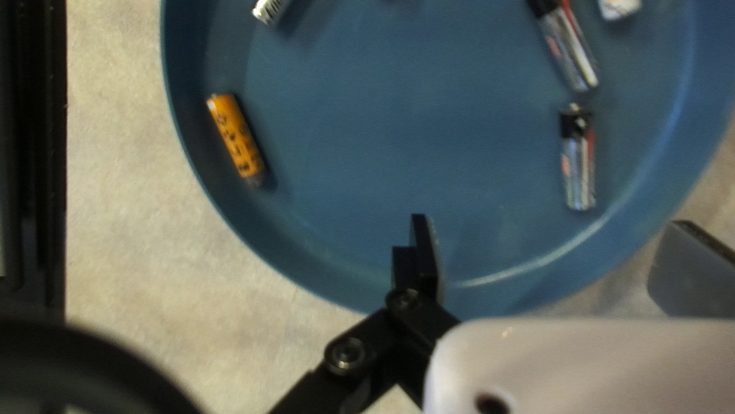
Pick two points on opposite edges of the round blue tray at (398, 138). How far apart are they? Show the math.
Real size ≈ 24.6 cm
Edges: (188, 160), (709, 160)
Size in pixels = 709 - 188 = 521 px
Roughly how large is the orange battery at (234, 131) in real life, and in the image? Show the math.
Real size ≈ 5.2 cm
Edges: (218, 94), (259, 186)
Size in pixels = √((259 - 218)² + (186 - 94)²) = 101 px
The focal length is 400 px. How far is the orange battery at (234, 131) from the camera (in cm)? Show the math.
Distance from the camera = focal length · real size / size in pixels = 400 · 5.2 / 101 = 20.6 cm
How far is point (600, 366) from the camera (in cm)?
6.8
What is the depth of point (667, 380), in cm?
6.5
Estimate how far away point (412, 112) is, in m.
0.207
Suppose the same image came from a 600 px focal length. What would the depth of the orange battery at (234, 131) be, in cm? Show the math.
Distance from the camera = focal length · real size / size in pixels = 600 · 5.2 / 101 = 30.9 cm
